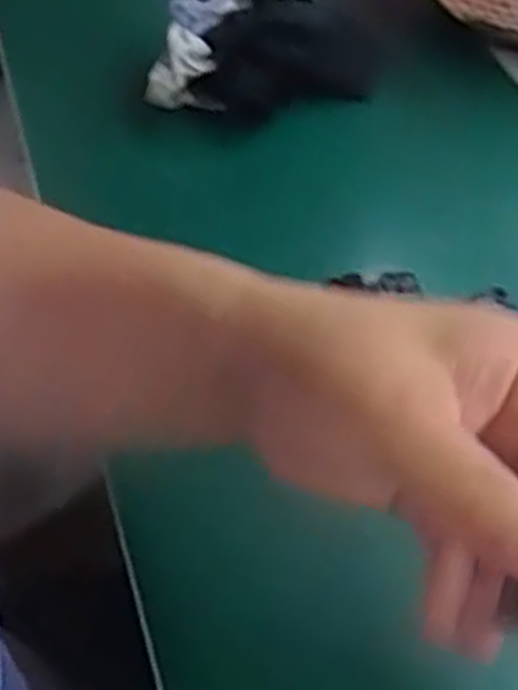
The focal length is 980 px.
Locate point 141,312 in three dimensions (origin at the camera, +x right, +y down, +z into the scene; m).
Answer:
(-0.038, -0.011, 0.320)

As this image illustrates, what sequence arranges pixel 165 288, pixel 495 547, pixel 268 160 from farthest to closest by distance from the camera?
pixel 268 160
pixel 165 288
pixel 495 547

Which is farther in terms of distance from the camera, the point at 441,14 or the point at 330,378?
the point at 441,14

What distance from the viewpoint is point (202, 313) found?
12.06 inches

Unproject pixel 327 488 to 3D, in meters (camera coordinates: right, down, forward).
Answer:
(0.022, 0.045, 0.309)

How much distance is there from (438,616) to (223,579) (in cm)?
12.7

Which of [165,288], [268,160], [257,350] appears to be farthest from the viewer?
[268,160]

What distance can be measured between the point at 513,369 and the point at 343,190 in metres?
0.463

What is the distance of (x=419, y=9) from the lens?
0.636m

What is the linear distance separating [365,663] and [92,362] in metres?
0.151

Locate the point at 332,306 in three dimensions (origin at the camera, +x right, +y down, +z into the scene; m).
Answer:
(0.021, -0.011, 0.283)

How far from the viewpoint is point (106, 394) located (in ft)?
1.097

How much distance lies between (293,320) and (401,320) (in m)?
0.032

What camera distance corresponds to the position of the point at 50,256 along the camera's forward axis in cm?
35.0

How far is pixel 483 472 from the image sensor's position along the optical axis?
0.243 m

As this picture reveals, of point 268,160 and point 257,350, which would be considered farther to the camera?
point 268,160

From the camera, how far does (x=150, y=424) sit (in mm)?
333

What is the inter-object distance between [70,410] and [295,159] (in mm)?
409

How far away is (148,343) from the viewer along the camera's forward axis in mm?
318

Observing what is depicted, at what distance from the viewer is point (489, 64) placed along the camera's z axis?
2.013 ft

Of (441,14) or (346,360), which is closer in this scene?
(346,360)

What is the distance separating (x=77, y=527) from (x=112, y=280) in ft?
0.812

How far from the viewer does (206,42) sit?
0.547 metres
